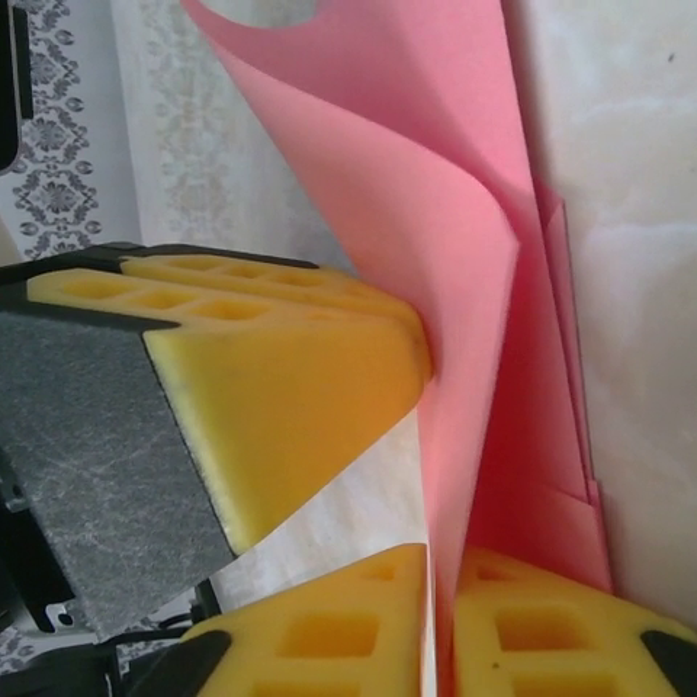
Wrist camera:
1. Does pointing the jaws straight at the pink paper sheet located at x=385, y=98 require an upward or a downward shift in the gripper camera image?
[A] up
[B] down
[A] up
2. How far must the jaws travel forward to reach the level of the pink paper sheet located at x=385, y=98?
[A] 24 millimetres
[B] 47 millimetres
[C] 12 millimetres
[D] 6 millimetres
[B] 47 millimetres
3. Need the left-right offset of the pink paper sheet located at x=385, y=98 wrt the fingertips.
left by 10 millimetres
